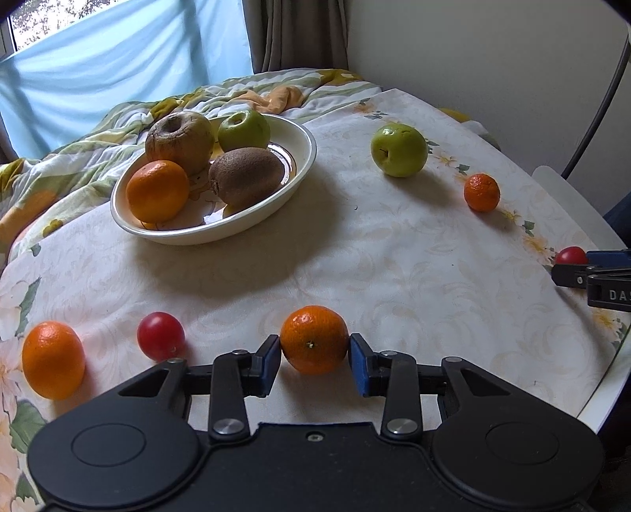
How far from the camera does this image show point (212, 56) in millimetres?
1084

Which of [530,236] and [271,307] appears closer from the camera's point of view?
[271,307]

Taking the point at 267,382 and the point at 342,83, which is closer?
the point at 267,382

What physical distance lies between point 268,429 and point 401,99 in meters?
0.456

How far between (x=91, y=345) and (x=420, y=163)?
32.0 centimetres

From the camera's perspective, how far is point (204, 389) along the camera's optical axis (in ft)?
0.310

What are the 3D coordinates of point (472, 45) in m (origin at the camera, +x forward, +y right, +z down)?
(0.571, 0.462, -0.679)

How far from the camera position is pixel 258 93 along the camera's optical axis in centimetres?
90.3

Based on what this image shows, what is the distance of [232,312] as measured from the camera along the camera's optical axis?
0.187 m

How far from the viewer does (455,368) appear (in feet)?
0.294

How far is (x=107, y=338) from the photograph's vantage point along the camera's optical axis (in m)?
0.175

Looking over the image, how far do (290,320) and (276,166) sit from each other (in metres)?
0.138

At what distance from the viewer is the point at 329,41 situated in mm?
1085

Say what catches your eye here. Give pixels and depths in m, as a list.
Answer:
- mandarin (314,345): 0.136 m
- bowl (304,173): 0.216 m

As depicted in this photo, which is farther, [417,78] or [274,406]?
[417,78]

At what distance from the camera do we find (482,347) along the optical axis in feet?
0.542

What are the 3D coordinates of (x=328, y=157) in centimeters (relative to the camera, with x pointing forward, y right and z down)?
(29.1, 1.4, -12.3)

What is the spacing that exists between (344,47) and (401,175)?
4.228 feet
